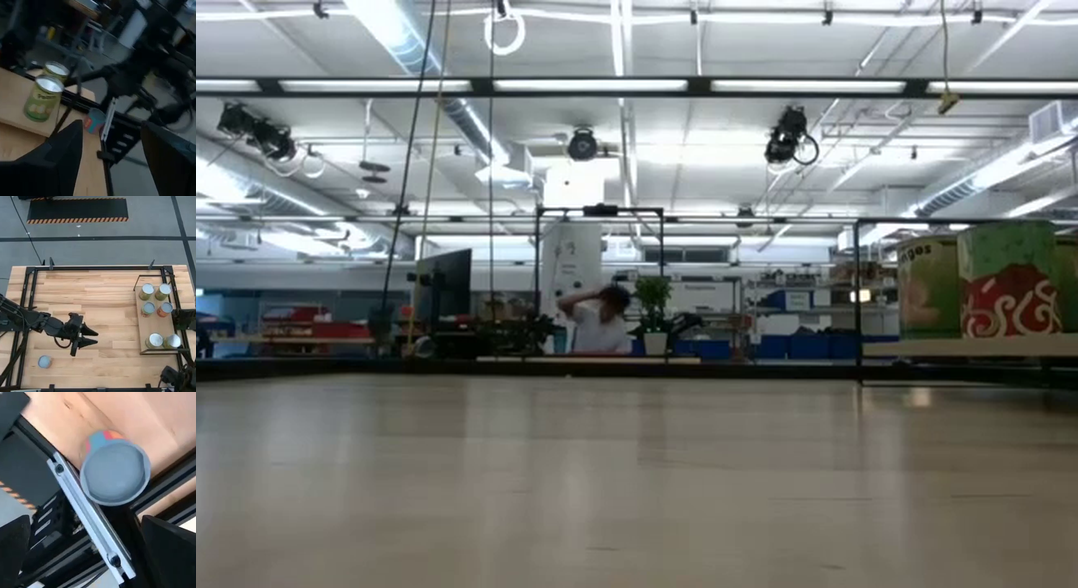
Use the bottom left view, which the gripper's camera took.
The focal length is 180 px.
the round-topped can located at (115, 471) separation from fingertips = 0.07 m
